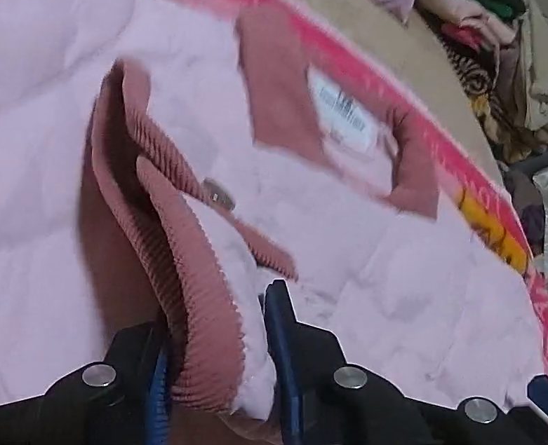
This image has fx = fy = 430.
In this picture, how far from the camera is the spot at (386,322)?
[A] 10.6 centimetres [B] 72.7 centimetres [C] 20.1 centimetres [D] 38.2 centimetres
[C] 20.1 centimetres
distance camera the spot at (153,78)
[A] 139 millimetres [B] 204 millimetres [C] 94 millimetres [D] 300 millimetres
[B] 204 millimetres
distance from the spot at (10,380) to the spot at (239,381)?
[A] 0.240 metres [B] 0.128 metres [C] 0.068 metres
[C] 0.068 metres
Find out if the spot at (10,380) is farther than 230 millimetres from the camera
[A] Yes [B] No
[B] No
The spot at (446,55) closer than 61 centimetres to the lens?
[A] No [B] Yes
[A] No
